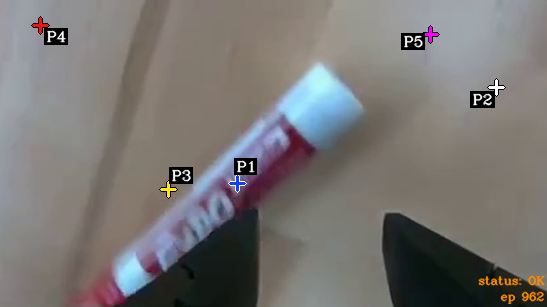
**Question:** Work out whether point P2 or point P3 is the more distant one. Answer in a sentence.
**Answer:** Point P3 is more distant.

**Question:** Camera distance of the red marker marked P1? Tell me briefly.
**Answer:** Roughly 0.118 m.

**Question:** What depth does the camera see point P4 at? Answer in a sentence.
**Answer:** I'd say 0.129 m.

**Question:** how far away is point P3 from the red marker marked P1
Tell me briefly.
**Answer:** Around 0.031 m, point to point.

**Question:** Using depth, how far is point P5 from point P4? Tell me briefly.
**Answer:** 0.113 m

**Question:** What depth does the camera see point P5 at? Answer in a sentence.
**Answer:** The depth is 0.116 m.

